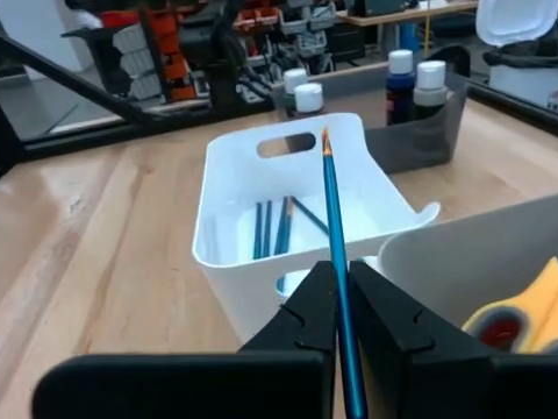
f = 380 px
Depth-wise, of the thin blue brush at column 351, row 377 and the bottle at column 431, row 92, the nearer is the thin blue brush.
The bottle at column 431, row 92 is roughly 3.2cm across.
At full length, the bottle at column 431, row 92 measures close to 5.5cm.
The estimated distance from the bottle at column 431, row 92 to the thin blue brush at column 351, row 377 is 35.6cm.
